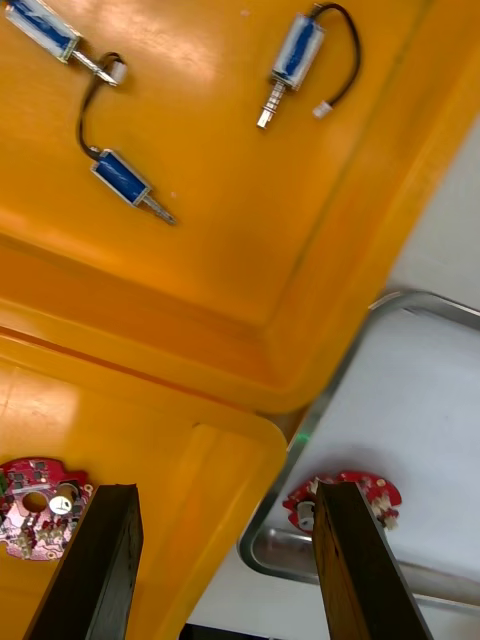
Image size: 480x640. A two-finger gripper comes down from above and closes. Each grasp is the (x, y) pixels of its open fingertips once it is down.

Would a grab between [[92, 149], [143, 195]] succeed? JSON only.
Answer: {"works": false, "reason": "too_narrow"}

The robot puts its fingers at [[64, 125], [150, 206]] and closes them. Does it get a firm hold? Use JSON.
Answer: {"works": false, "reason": "slips"}

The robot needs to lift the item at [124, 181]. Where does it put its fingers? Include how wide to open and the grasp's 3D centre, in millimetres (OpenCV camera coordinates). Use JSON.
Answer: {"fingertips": [[103, 204], [147, 153]], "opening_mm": 38, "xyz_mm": [-59, -73, 220]}

